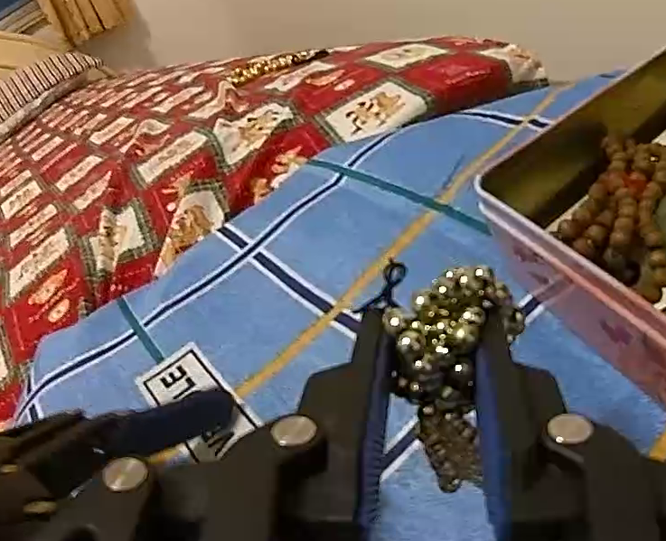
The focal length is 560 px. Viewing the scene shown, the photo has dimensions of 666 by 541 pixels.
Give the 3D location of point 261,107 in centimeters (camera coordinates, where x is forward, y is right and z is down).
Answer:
(52.2, -7.2, -15.7)

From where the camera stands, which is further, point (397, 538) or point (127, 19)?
point (127, 19)

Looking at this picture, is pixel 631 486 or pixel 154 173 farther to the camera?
pixel 154 173

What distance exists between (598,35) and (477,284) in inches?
53.17

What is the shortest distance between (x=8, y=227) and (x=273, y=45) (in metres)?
1.68

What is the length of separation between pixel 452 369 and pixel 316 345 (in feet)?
0.47

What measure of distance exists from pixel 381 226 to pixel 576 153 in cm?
10.7

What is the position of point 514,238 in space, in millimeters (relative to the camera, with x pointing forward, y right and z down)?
(197, 67, -11)

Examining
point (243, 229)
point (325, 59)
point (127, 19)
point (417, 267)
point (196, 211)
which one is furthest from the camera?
point (127, 19)

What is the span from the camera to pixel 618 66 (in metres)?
1.20

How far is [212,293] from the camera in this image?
302mm

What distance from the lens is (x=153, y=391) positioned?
10.34 inches

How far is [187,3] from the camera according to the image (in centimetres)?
216.6

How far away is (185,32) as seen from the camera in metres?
2.23

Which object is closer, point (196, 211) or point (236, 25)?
point (196, 211)

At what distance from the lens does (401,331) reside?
4.63 inches

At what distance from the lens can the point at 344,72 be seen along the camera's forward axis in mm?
542

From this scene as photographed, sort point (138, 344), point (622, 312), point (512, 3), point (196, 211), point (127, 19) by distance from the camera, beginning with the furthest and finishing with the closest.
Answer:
point (127, 19) > point (512, 3) > point (196, 211) > point (138, 344) > point (622, 312)

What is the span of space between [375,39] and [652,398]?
1768 mm

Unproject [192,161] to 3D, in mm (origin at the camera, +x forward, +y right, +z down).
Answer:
(489, -129, -96)

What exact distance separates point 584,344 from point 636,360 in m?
0.04

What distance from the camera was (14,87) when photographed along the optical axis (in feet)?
5.21

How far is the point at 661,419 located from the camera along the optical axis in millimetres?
153
